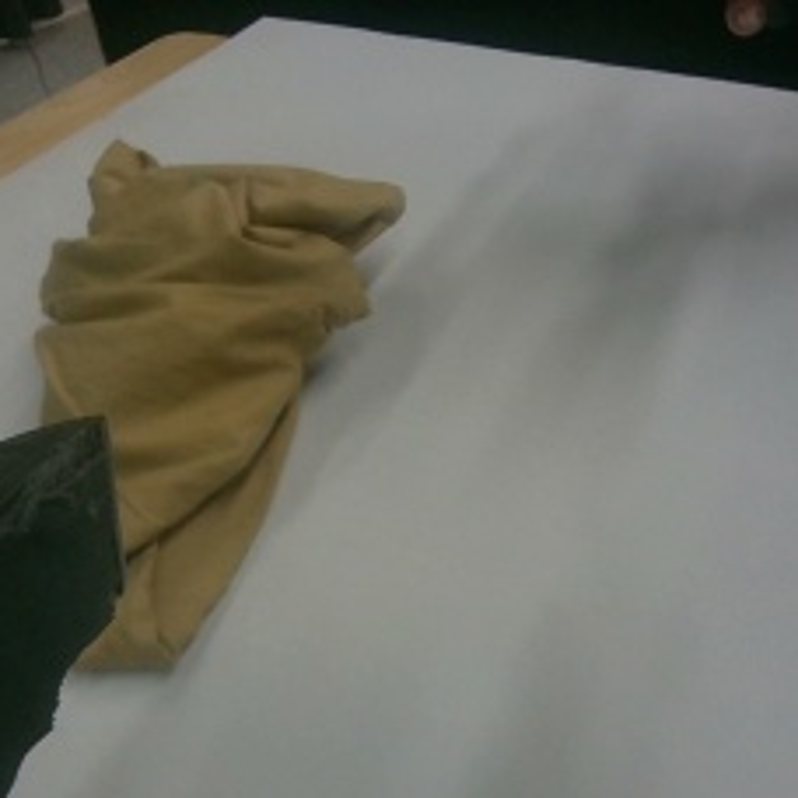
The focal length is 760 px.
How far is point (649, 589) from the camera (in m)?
0.249
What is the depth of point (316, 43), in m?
0.591
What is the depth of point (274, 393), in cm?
27.7
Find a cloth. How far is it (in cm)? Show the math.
Pixel: (190, 369)
Edges: (40, 329), (285, 450)
Size in the image = √((285 - 40)² + (450 - 329)²) = 273 px
Real size ≈ 10.1 cm
Distance from the camera = focal length × real size / size in the image = 760 × 10.1 / 273 = 28.1 cm
